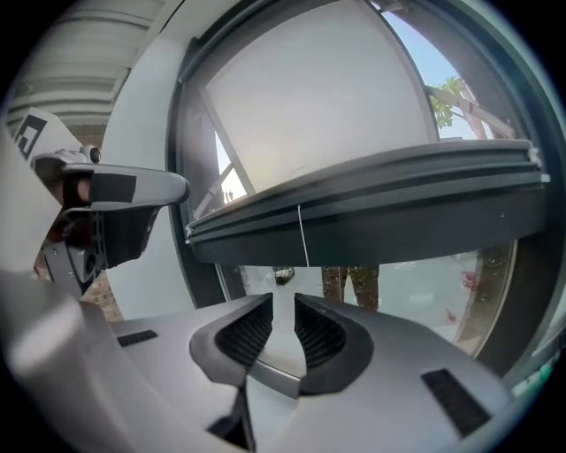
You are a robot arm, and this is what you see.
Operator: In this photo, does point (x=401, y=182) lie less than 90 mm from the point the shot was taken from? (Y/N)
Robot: N
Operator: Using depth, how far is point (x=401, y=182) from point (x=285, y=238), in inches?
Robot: 6.7
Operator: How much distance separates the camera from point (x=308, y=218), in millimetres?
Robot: 176
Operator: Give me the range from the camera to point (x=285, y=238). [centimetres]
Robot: 20.6
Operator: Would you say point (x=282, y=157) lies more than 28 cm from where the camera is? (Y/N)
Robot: Y
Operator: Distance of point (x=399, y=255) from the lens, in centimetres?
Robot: 13.0
